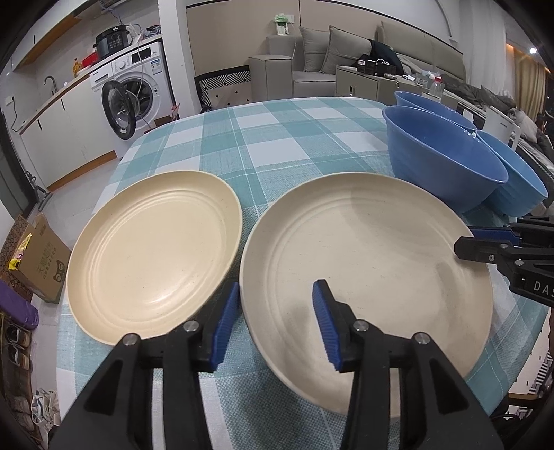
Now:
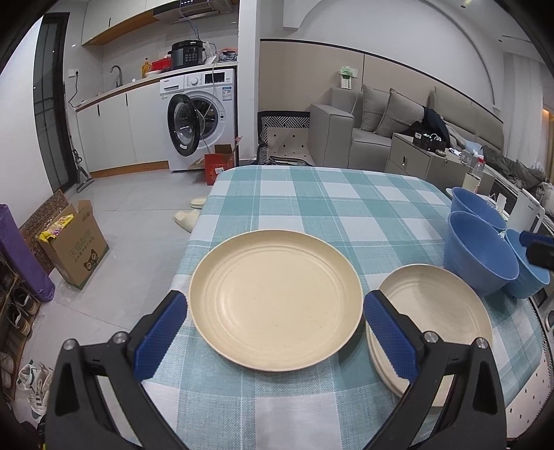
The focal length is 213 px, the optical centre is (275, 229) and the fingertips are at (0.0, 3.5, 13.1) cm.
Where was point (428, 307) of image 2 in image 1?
[371, 234]
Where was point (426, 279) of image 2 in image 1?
[362, 195]
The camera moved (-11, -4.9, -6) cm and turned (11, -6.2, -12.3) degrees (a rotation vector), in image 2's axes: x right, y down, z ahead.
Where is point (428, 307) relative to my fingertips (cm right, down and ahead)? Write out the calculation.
Match in image 1: (371, 234)
Lens distortion: too large to triangulate
Depth by eye: about 22.0 cm
Right of the camera: about 20.8 cm
Down from the camera: about 10.6 cm
From the fingertips = (right, down, depth) - fingertips = (20.8, 10.6, 22.0) - (0.0, 3.5, 13.1) = (20.8, 7.1, 8.9) cm
Between the fingers? no
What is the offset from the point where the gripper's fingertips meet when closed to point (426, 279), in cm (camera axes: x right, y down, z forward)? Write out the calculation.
Match in image 1: (362, 195)
Lens distortion: too large to triangulate
Depth by eye: about 24.3 cm
Right of the camera: about 21.6 cm
Down from the camera: about 7.2 cm
From the fingertips = (right, down, depth) - fingertips = (21.6, 7.2, 24.3) - (0.0, 3.5, 13.1) = (21.6, 3.7, 11.2) cm
Between the fingers? no
